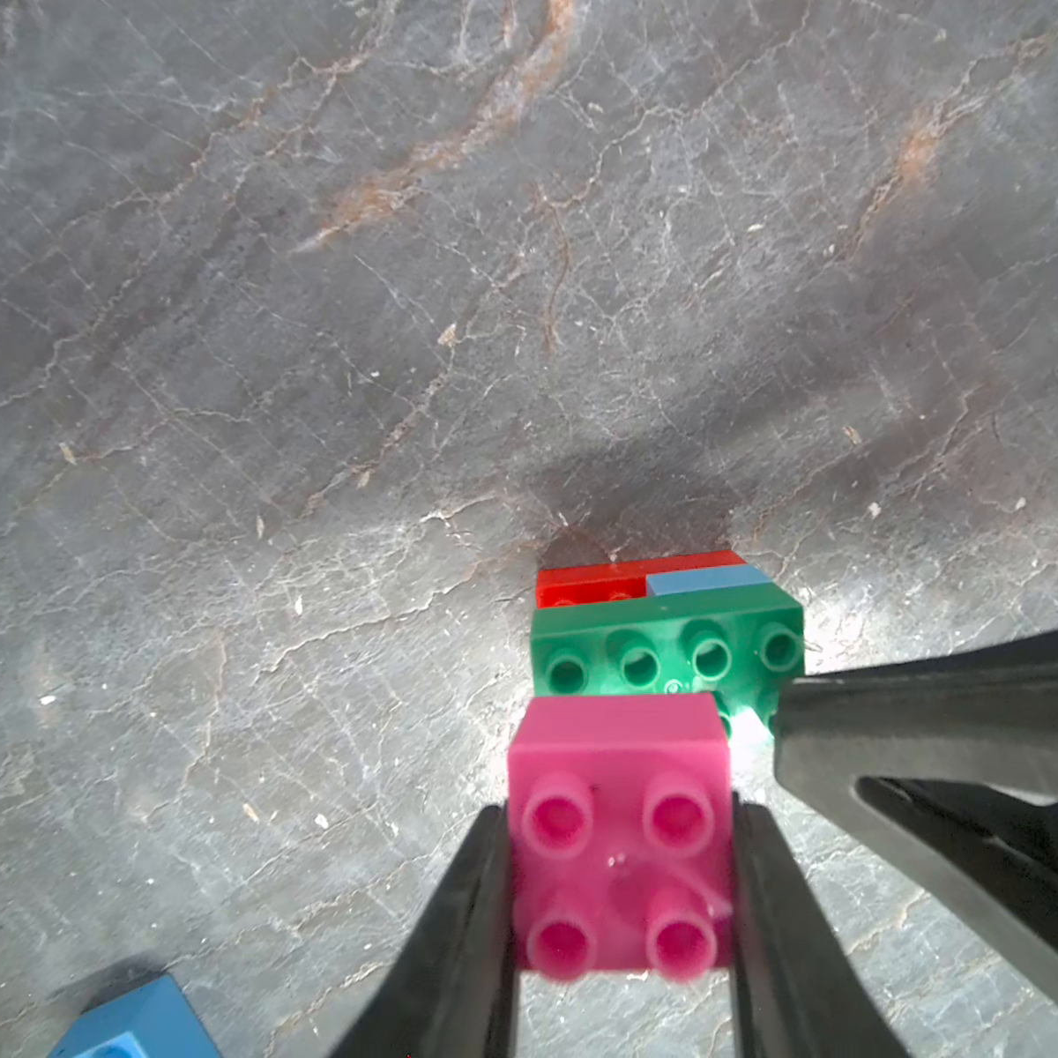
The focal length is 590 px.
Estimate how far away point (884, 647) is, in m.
0.202
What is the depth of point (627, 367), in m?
0.180
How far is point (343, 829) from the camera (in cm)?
19.1
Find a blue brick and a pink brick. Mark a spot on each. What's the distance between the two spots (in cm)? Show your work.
Blue brick: pixel (141, 1026), depth ≈ 17.7 cm
Pink brick: pixel (617, 765), depth ≈ 8.1 cm
Gap across the image ≈ 18.1 cm
Depth gap = 17.7 - 8.1 = 9.6 cm
Straight-line distance = √(gap across the image² + depth gap²) = √(18.1² + 9.6²) = 20.5 cm
